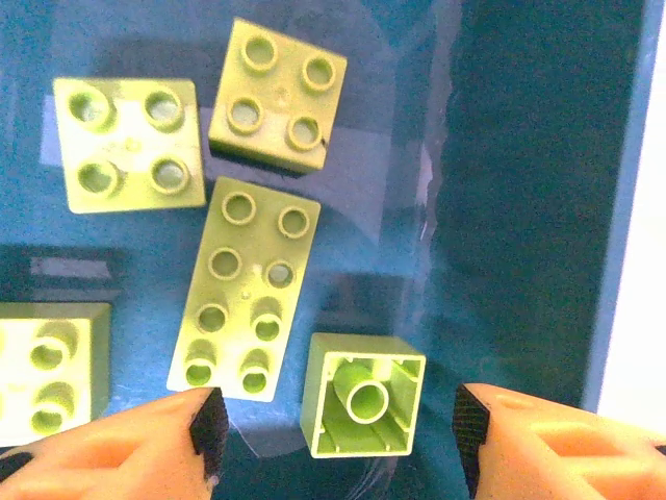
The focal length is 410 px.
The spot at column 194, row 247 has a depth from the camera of 4.8 in.
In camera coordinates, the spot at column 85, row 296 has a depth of 4.5 in.
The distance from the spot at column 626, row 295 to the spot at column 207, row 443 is 7.0 in.
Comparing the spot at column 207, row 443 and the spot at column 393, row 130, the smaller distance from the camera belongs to the spot at column 207, row 443.
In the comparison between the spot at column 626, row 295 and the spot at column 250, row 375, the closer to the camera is the spot at column 250, row 375.
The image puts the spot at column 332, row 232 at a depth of 5.3 in.
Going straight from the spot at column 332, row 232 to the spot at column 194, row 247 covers 1.7 in.
